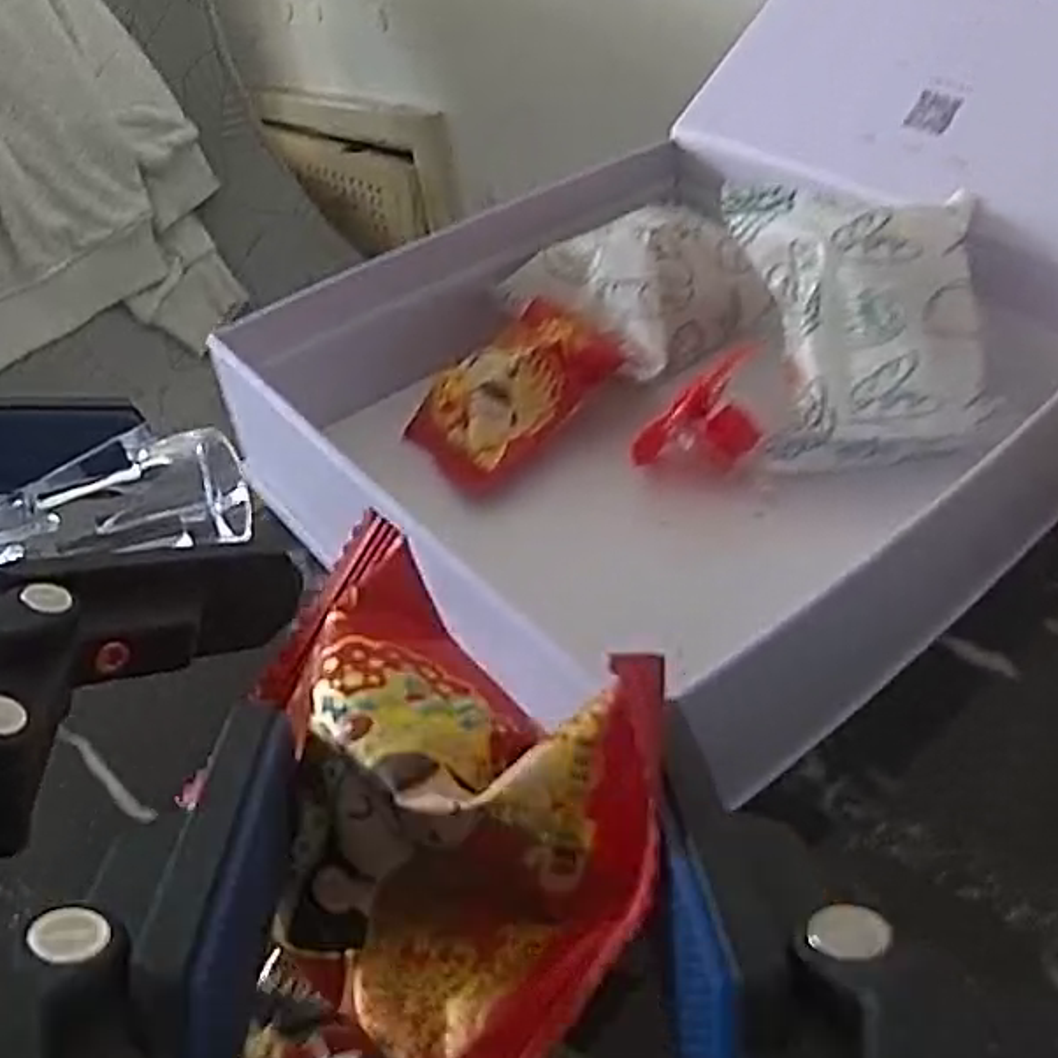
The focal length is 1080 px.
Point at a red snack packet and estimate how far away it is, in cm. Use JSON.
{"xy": [494, 405], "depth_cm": 36.0}
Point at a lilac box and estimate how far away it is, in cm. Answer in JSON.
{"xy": [953, 32], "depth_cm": 37.2}
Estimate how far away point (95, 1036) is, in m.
0.069
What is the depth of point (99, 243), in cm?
88.4
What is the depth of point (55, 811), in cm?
28.2
